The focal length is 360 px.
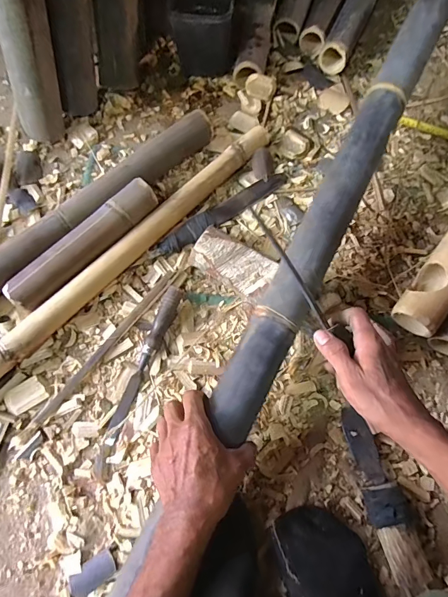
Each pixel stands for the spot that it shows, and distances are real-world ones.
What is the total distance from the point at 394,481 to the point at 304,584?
17.3cm

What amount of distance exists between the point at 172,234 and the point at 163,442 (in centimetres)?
32.5

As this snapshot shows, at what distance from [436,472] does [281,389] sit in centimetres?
23.0

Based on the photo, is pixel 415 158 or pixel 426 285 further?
pixel 415 158

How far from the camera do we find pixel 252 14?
2.330ft

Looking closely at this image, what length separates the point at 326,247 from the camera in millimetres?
501

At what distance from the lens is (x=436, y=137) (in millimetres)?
691

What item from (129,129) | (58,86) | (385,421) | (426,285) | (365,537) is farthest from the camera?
(129,129)

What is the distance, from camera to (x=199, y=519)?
34.0 centimetres

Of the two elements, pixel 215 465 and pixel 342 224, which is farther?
pixel 342 224

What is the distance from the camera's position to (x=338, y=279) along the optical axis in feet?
1.95

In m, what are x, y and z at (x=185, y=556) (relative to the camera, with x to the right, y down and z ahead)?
(-0.033, 0.225, 0.316)

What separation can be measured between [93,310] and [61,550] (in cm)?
32.1

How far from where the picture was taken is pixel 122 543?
471 mm

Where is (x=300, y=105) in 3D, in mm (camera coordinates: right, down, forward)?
(148, -376, 705)

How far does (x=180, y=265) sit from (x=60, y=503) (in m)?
0.38

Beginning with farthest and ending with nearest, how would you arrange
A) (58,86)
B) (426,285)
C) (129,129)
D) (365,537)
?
(129,129) > (58,86) > (426,285) > (365,537)

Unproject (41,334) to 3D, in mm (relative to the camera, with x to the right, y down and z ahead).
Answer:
(-267, 52, 531)

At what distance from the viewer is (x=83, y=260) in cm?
55.6

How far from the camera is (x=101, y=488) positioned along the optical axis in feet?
1.62

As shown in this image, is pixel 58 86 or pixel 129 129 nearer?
pixel 58 86

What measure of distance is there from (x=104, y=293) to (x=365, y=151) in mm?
449

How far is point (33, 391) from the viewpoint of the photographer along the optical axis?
52.8 centimetres
